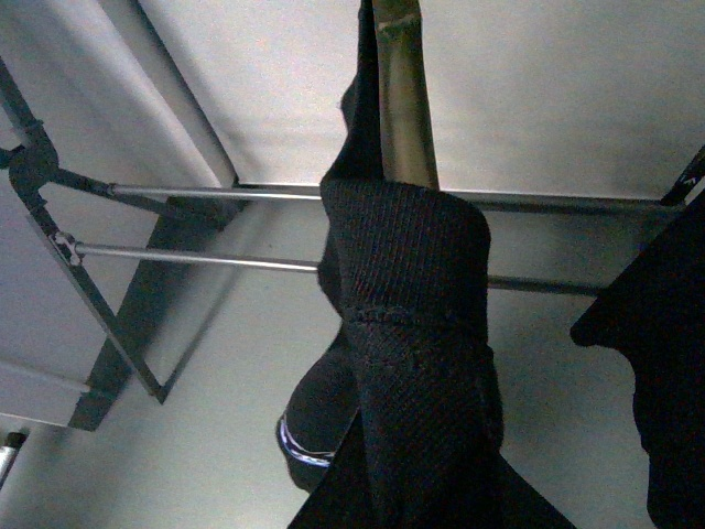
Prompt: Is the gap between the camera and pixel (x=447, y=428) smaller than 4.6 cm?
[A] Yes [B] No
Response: B

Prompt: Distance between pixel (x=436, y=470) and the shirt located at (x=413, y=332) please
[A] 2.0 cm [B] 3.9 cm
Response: A

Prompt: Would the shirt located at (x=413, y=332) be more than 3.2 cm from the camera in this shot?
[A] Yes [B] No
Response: A

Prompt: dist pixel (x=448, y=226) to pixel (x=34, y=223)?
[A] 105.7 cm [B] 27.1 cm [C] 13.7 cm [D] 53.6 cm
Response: A

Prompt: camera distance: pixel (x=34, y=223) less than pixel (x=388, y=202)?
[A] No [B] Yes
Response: A

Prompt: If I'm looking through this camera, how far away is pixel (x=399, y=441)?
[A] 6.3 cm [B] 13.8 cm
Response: A

